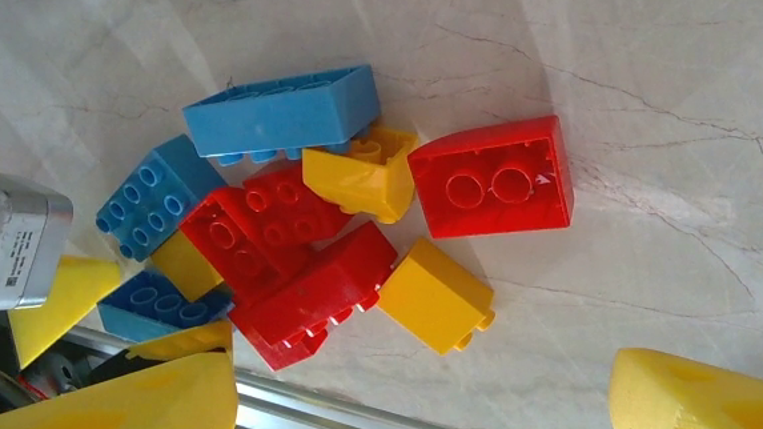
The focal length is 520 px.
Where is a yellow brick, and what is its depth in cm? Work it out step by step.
Pixel: (436, 292)
Opposite edges: (414, 335), (463, 268)
Size in the image = sqrt((463 - 414)^2 + (335 - 268)^2) = 83 px
True size ≈ 3.5 cm
Distance = focal length * true size / size in the image = 520 * 3.5 / 83 = 21.9 cm
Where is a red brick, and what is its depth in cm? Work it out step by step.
Pixel: (496, 177)
Opposite edges: (482, 128), (500, 233)
Size in the image = sqrt((500 - 482)^2 + (233 - 128)^2) = 107 px
True size ≈ 3.5 cm
Distance = focal length * true size / size in the image = 520 * 3.5 / 107 = 17.0 cm
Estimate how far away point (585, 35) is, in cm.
16.1
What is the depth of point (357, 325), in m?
0.248
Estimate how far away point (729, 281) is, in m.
0.177
